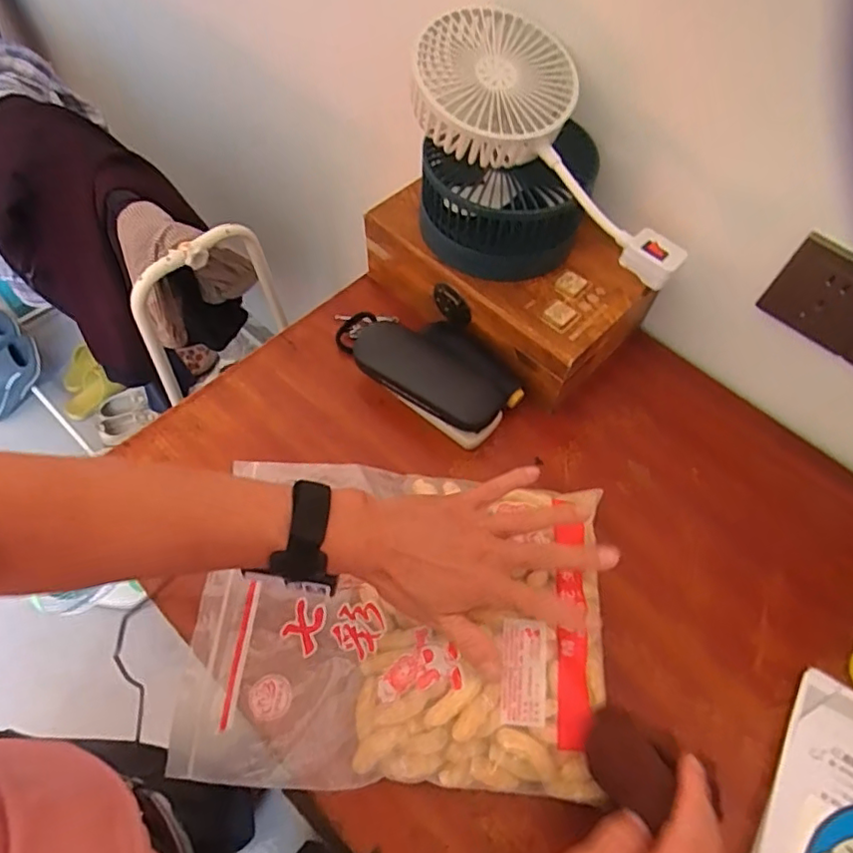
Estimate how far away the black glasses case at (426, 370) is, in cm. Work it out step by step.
Edge pixels: (367, 325), (507, 408)
Physical size: about 16.6 cm
Size in the image = sqrt((507 - 367)^2 + (408 - 325)^2) = 163 px
Focal length: about 590 px
Depth = focal length * physical size / size in the image = 590 * 16.6 / 163 = 60.1 cm
